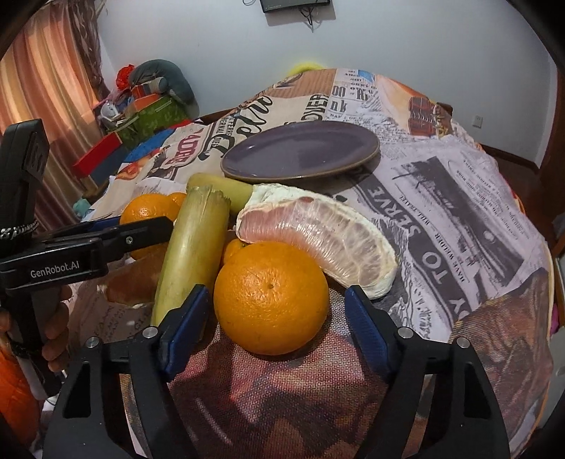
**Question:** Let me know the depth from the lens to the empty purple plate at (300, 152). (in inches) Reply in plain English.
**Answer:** 10.3 inches from the camera.

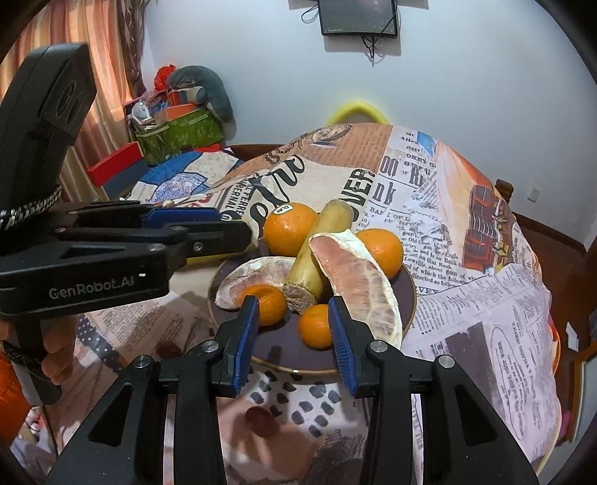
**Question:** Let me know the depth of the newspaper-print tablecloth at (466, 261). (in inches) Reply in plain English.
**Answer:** 9.0 inches from the camera.

